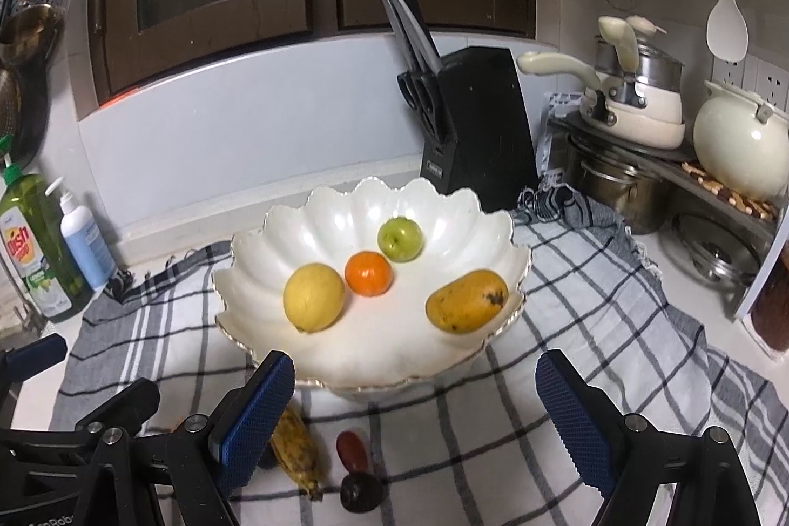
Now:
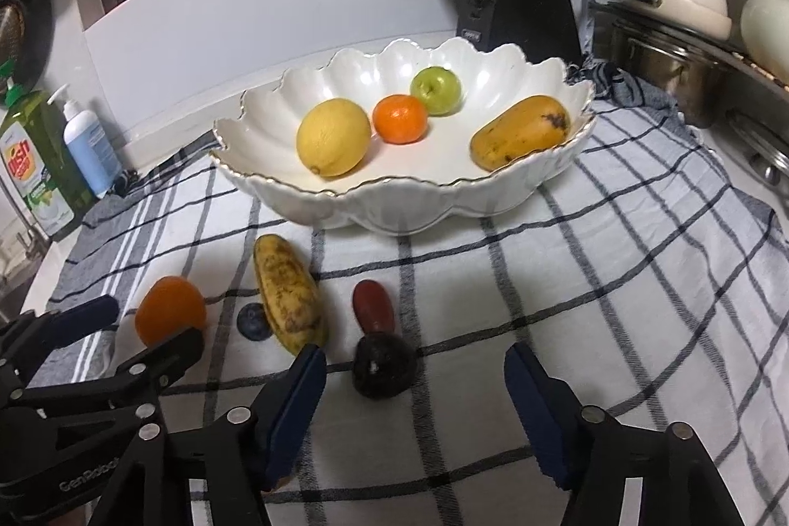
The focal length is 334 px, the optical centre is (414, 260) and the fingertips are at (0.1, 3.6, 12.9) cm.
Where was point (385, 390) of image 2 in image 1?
[362, 508]
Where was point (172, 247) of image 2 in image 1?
[178, 372]
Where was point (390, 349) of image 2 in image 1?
[365, 484]
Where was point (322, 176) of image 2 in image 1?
[305, 332]
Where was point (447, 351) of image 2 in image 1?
[404, 480]
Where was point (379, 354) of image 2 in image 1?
[359, 489]
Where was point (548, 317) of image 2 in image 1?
[478, 454]
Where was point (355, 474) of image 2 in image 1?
out of view
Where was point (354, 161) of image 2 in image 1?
[332, 318]
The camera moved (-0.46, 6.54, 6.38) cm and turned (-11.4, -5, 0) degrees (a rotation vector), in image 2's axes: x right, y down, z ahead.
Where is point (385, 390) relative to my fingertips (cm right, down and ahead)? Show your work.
Same point in image 1: (362, 508)
Lens distortion: too large to triangulate
Estimated depth ~ 12.8 cm
Right of the camera ~ -1.2 cm
Down from the camera ~ 5.3 cm
From the fingertips = (right, down, depth) - fingertips = (-1.2, 5.3, 12.8) - (0.1, 3.6, 12.9) = (-1.3, 1.7, -0.1) cm
Between the fingers? maybe
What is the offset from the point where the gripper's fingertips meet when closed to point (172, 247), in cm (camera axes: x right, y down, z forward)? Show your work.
Same point in image 1: (178, 372)
Lens distortion: too large to triangulate
Estimated depth ~ 22.1 cm
Right of the camera ~ -19.8 cm
Down from the camera ~ -1.1 cm
From the fingertips = (right, down, depth) - fingertips = (-19.8, -1.1, 22.1) - (0.1, 3.6, 12.9) = (-19.9, -4.7, 9.2) cm
Between the fingers? no
